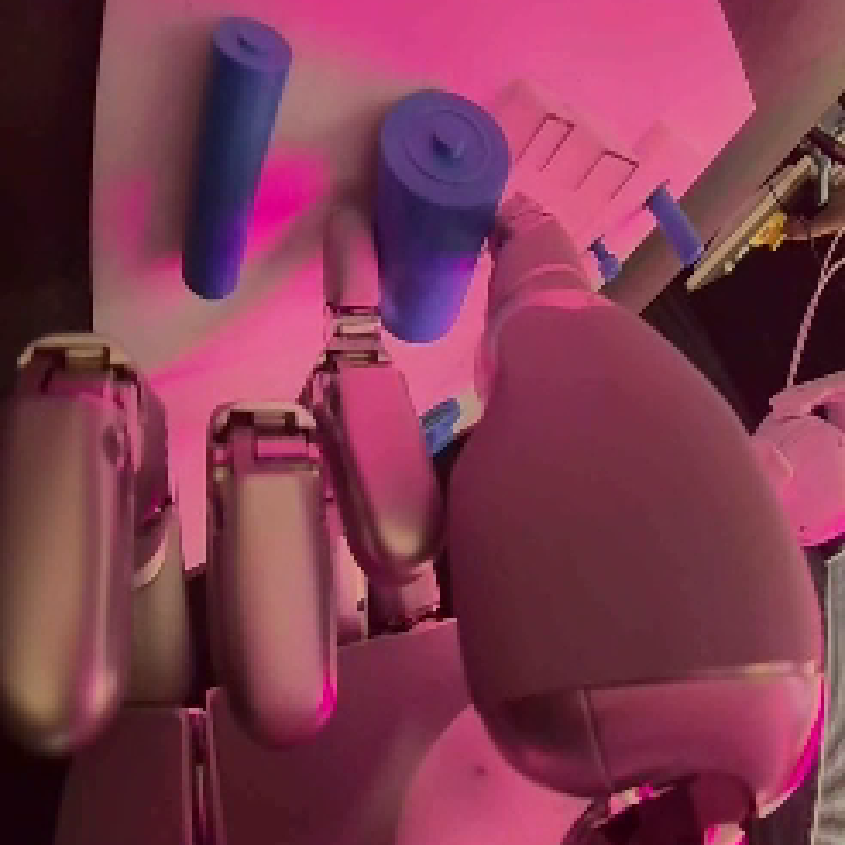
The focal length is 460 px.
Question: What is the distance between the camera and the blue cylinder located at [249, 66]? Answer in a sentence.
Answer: In camera coordinates, the blue cylinder located at [249, 66] has a depth of 6.3 cm.

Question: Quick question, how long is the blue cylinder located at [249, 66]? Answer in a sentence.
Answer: The estimate for the length of the blue cylinder located at [249, 66] is 4.7 cm.

